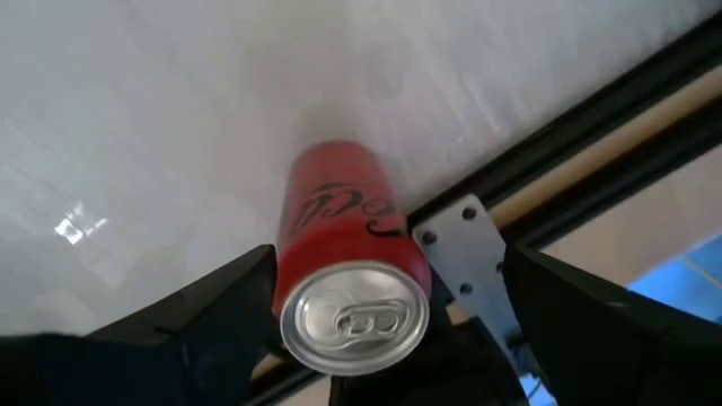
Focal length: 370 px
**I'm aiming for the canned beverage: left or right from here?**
Left.

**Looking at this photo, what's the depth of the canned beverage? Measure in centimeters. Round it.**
11 centimetres.

